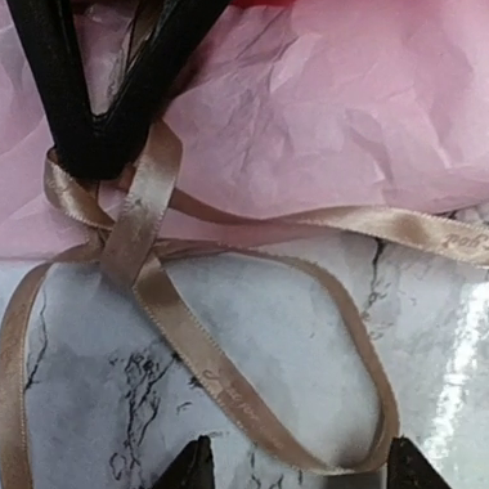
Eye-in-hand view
Which way, right or left, is the wrong direction to pan the camera to centre the pink paper at column 429, row 70?
=> left
Sweeping right in the camera image, does the gripper travel toward or away from the tan ribbon at column 128, row 250?
=> away from
Relative to the tan ribbon at column 128, row 250, is the camera's pointing error a rightward one?
=> yes
If the robot turned its wrist camera as little as possible so that the pink paper at column 429, row 70 just slipped out of view, would it turn right or left?
=> left
